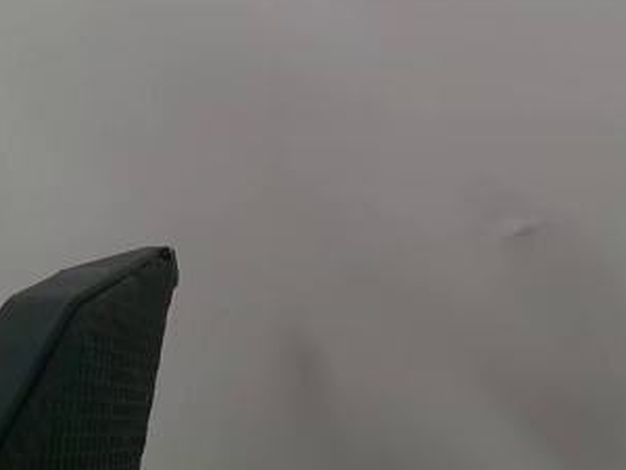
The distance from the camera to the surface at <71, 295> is 7.8 cm.
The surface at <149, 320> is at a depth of 9.6 cm.
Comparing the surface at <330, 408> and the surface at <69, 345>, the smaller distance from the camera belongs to the surface at <69, 345>.
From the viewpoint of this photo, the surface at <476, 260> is 15.6 cm away.
